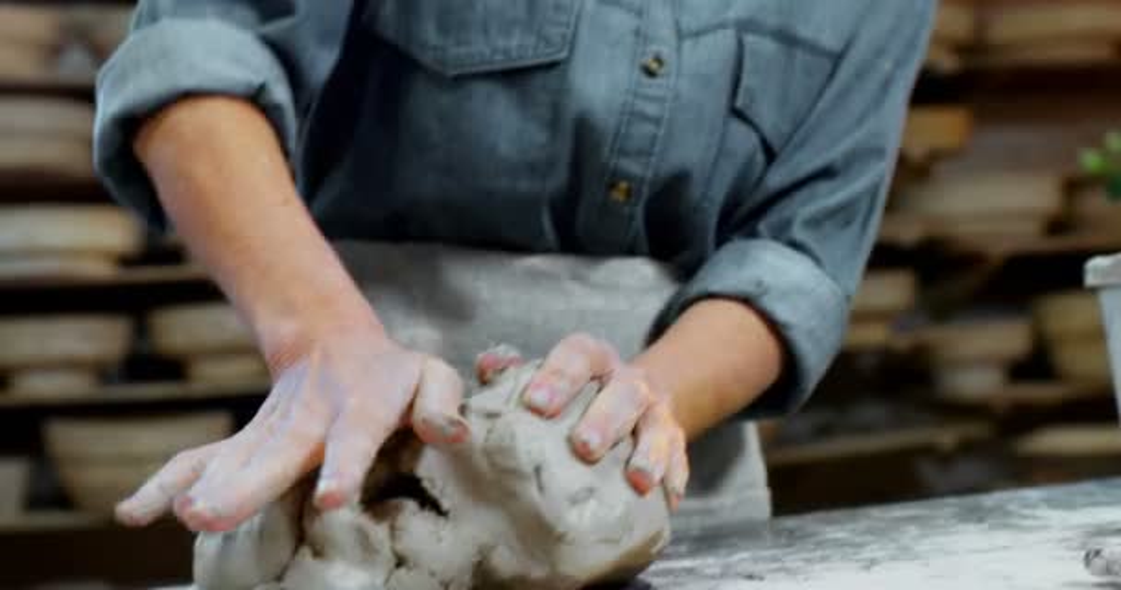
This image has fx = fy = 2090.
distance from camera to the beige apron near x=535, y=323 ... 1647 mm.
